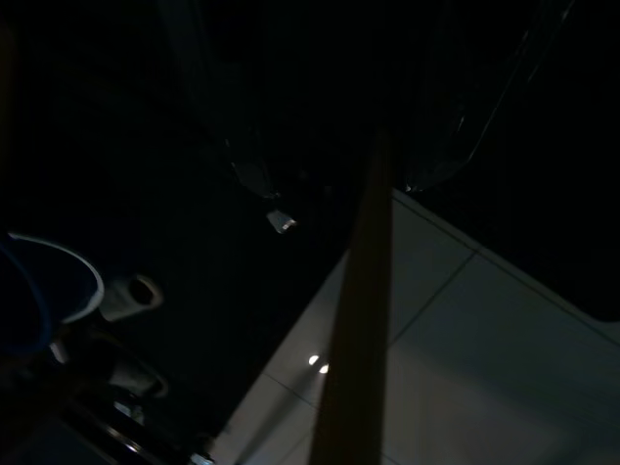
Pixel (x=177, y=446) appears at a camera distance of 40 in.
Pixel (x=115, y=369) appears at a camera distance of 40 in.
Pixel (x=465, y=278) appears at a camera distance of 30 in.
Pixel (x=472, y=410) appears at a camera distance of 34 in.
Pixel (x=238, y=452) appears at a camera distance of 46 in.
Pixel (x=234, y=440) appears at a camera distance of 45 in.
